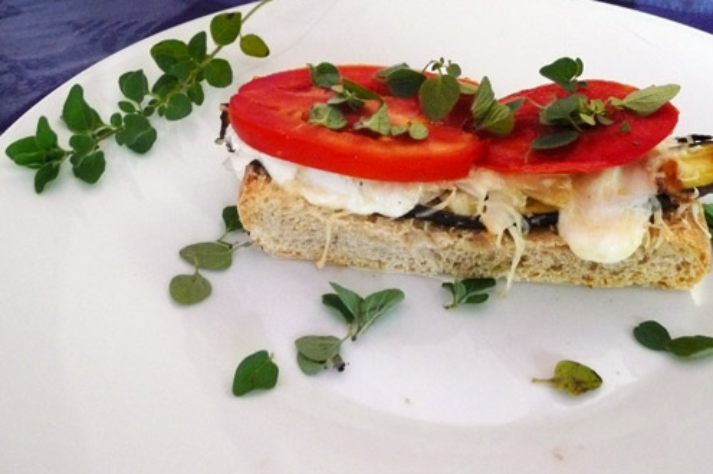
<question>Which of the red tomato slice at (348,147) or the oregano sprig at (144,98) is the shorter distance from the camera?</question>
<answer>red tomato slice</answer>
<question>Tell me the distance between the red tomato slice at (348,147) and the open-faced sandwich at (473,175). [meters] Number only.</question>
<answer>0.033</answer>
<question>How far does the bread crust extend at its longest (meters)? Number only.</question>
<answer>0.125</answer>
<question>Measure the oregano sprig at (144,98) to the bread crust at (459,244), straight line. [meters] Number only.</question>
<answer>0.107</answer>
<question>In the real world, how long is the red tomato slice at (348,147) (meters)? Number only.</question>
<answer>0.065</answer>
